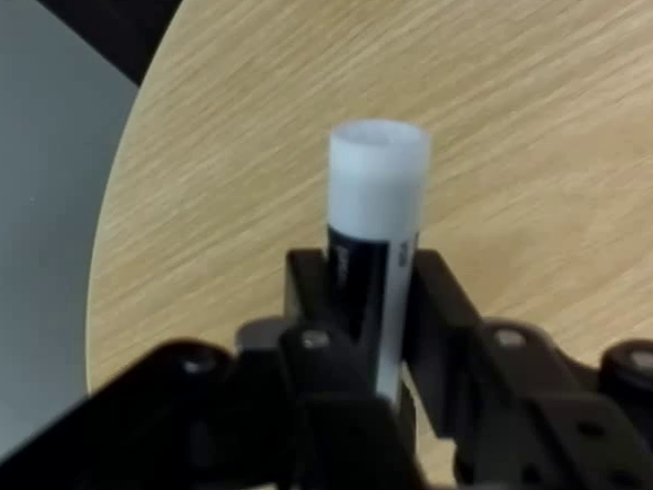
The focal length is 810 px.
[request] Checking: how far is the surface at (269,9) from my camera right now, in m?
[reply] 0.29
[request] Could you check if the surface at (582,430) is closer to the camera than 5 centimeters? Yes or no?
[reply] No
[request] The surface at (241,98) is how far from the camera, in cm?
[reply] 30
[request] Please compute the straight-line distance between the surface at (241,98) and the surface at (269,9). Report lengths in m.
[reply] 0.04
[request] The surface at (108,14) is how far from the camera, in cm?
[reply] 103
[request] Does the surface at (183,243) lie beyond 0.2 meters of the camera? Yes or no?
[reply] Yes
